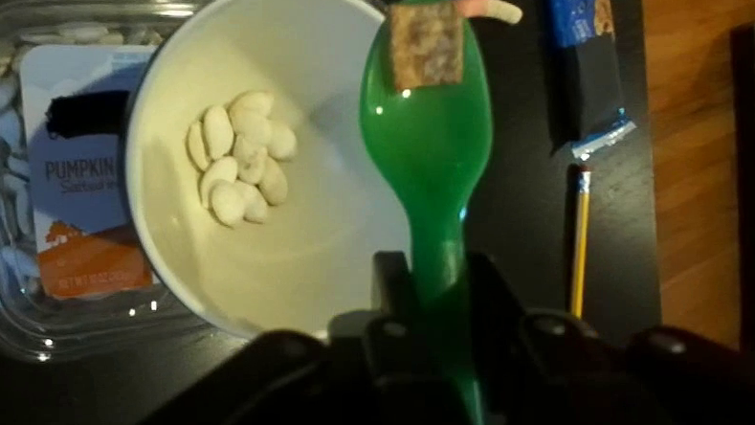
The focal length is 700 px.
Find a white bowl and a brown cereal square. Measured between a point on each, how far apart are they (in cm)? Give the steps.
White bowl: pixel (305, 273), depth ≈ 26.8 cm
Brown cereal square: pixel (426, 45), depth ≈ 16.1 cm
Gap across the image ≈ 6.7 cm
Depth gap = 26.8 - 16.1 = 10.7 cm
Distance = √(gap across the image² + depth gap²) = √(6.7² + 10.7²) = 12.6 cm
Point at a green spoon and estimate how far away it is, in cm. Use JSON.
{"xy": [423, 134], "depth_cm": 16.0}
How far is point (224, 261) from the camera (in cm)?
25.6
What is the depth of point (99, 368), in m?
0.331
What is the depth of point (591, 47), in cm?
44.7
